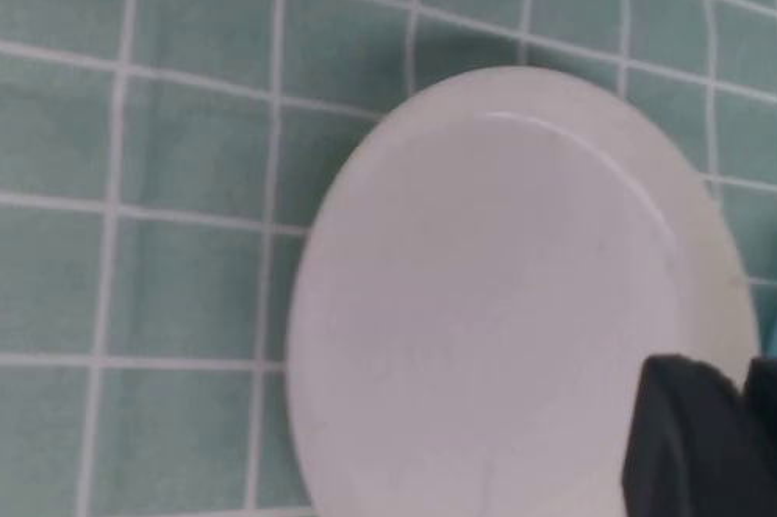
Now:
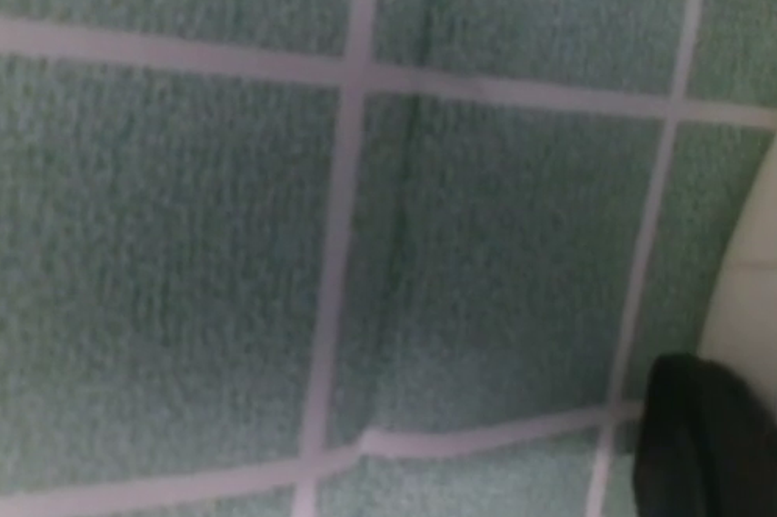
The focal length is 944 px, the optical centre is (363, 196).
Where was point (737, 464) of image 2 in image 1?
on the gripper
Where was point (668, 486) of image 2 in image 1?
on the gripper
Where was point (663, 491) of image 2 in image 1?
on the gripper
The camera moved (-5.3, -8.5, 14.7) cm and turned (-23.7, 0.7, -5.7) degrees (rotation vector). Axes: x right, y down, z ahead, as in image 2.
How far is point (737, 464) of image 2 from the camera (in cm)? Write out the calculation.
Same point in image 1: it moves with the camera, so can't triangulate
Depth by eye ~ 8.6 cm
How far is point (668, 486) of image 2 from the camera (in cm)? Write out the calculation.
Same point in image 1: it moves with the camera, so can't triangulate
Depth by eye ~ 10.4 cm
